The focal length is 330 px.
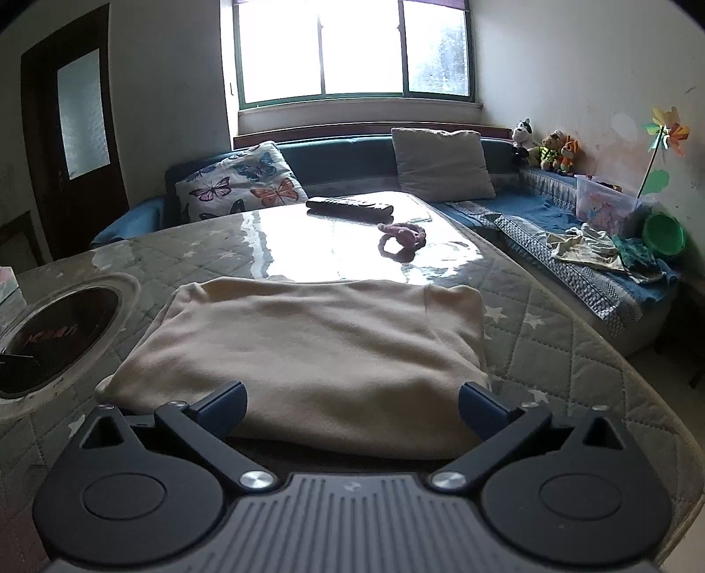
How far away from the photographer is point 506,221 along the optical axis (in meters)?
1.420

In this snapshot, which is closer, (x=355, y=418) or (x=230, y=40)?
(x=355, y=418)

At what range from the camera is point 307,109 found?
2212mm

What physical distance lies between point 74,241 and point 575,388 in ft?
9.561

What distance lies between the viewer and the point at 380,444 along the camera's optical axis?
0.162 metres

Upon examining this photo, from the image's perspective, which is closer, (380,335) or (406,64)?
(380,335)

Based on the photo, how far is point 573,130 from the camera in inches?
59.25

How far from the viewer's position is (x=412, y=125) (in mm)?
2238

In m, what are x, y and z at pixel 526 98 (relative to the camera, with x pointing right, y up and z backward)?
(1.301, 1.546, -1.823)

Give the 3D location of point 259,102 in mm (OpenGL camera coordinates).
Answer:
(-752, 1647, -2210)

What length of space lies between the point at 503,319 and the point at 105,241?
1.488 meters

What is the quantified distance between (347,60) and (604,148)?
6.781 feet

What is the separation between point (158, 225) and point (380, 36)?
233.8 centimetres

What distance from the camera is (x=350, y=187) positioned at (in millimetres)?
1864

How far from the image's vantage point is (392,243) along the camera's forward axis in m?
0.423

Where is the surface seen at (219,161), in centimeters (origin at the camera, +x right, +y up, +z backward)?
(-76.1, 82.9, -164.5)

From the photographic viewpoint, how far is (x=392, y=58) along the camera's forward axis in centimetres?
220.8

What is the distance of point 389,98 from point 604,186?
72.14 inches

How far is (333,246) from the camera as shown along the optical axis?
1.390ft

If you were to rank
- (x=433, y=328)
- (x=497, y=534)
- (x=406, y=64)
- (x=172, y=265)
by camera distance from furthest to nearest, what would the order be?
(x=406, y=64)
(x=172, y=265)
(x=433, y=328)
(x=497, y=534)

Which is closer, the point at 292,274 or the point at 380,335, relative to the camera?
the point at 380,335

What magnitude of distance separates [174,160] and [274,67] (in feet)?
3.972

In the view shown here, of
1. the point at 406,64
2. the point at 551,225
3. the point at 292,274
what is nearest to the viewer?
the point at 292,274
